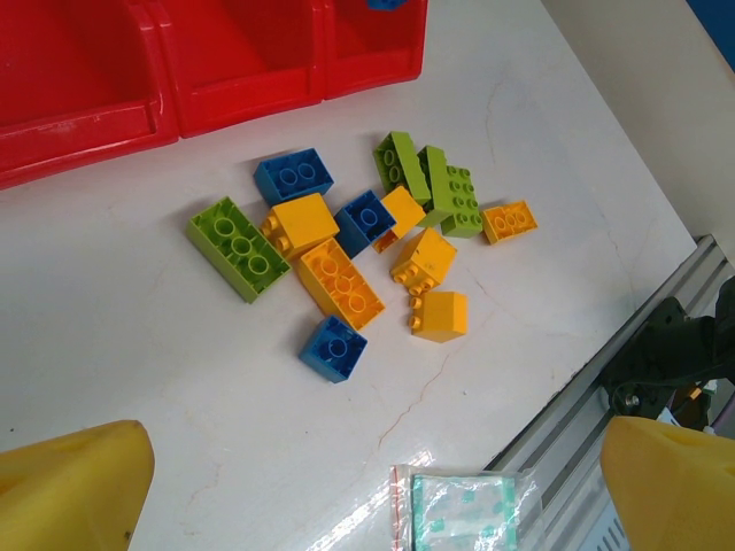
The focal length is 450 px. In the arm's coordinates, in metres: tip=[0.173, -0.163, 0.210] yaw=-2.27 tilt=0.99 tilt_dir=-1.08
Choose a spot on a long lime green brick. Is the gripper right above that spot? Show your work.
Long lime green brick: at (223, 234)
Spot straight below the gripper: (205, 470)
Gap right in the picture: about -0.011 m, ignoring height (the point only appears right of the landing spot because of the viewpoint)
Gap up in the picture: about 0.141 m
Picture right, in the arm's axes = (cos(yaw), sin(yaw)) = (cos(-2.27), sin(-2.27)) = (-0.644, -0.765)
Picture up, in the arm's axes = (-sin(yaw), cos(yaw)) = (0.765, -0.644)
Move = gap right * picture right + gap up * picture up = -0.011 * (-0.644, -0.765) + 0.141 * (0.765, -0.644) = (0.115, -0.082) m
Target = tip + move = (0.173, -0.163) + (0.115, -0.082) = (0.288, -0.245) m
Length of the move = sqrt(0.115^2 + (-0.082)^2) = 0.141 m
Lined up (within 0.02 m)? 0.141 >= 0.02, so no
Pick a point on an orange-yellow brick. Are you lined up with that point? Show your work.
Orange-yellow brick: at (333, 280)
Spot straight below the gripper: (205, 470)
Gap right in the picture: about 0.065 m
Gap up in the picture: about 0.121 m
Picture right, in the arm's axes = (cos(yaw), sin(yaw)) = (cos(-2.27), sin(-2.27)) = (-0.644, -0.765)
Picture up, in the arm's axes = (-sin(yaw), cos(yaw)) = (0.765, -0.644)
Move = gap right * picture right + gap up * picture up = 0.065 * (-0.644, -0.765) + 0.121 * (0.765, -0.644) = (0.051, -0.128) m
Target = tip + move = (0.173, -0.163) + (0.051, -0.128) = (0.224, -0.291) m
Length of the move = sqrt(0.051^2 + (-0.128)^2) = 0.138 m
Lined up (within 0.02 m)? 0.138 >= 0.02, so no
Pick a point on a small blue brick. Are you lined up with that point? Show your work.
Small blue brick: at (333, 350)
Spot straight below the gripper: (205, 470)
Gap right in the picture: about 0.070 m
Gap up in the picture: about 0.075 m
Picture right, in the arm's axes = (cos(yaw), sin(yaw)) = (cos(-2.27), sin(-2.27)) = (-0.644, -0.765)
Picture up, in the arm's axes = (-sin(yaw), cos(yaw)) = (0.765, -0.644)
Move = gap right * picture right + gap up * picture up = 0.070 * (-0.644, -0.765) + 0.075 * (0.765, -0.644) = (0.012, -0.102) m
Target = tip + move = (0.173, -0.163) + (0.012, -0.102) = (0.185, -0.265) m
Length of the move = sqrt(0.012^2 + (-0.102)^2) = 0.103 m
Lined up (within 0.02 m)? 0.103 >= 0.02, so no
